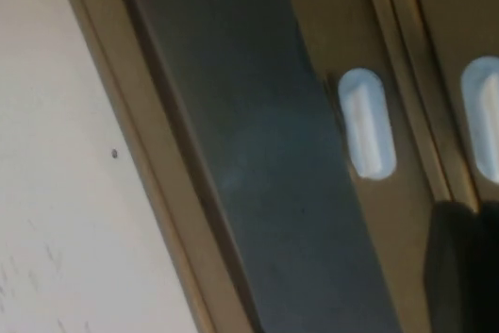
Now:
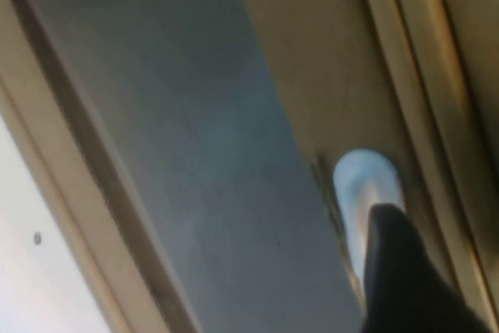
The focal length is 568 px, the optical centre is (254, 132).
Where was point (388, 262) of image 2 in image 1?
on the gripper
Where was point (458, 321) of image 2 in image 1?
on the gripper
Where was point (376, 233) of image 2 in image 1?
on the gripper
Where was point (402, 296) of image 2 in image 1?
on the gripper
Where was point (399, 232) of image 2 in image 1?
on the gripper
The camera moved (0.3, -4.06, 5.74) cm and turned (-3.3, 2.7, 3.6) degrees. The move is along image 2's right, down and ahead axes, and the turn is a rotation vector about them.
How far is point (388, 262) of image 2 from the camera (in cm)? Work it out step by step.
In image 1: it moves with the camera, so can't triangulate
Depth: about 8.5 cm
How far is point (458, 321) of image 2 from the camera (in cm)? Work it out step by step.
In image 1: it moves with the camera, so can't triangulate
Depth: about 6.6 cm
